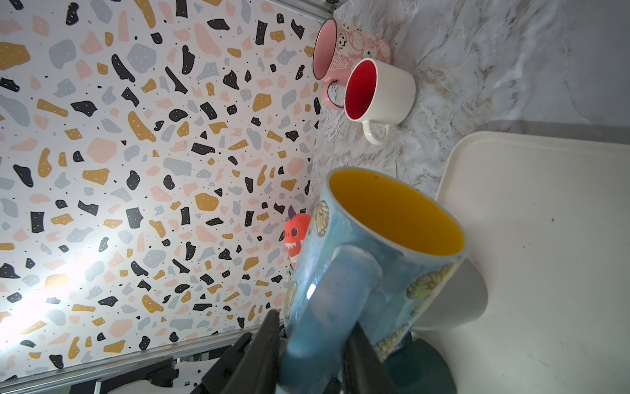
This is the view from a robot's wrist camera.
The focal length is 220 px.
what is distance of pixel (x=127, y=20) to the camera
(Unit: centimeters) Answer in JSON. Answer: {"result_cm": 48.8}
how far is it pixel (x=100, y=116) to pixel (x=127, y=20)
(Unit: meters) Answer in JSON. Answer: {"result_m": 0.210}
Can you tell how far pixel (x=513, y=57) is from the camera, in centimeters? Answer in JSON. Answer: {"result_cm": 23.3}
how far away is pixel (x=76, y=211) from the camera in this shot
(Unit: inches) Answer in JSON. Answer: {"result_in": 22.1}
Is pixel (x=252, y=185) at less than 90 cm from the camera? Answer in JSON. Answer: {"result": true}
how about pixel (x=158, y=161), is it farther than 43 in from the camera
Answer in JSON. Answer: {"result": false}
